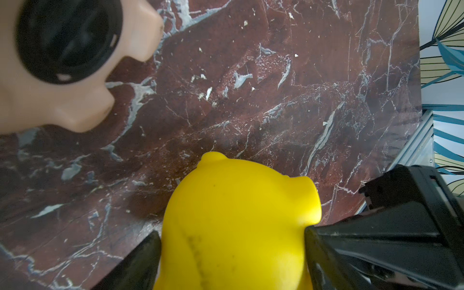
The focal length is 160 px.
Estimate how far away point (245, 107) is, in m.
0.175
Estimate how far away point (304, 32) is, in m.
0.201
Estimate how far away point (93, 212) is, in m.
0.124
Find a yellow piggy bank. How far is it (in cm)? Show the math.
Pixel: (233, 225)
Edge pixels: (164, 218), (304, 237)
Size in the image = √((304 - 164)² + (237 - 218)²) = 141 px
Real size ≈ 7.8 cm
Distance = focal length × real size / size in the image = 160 × 7.8 / 141 = 8.9 cm
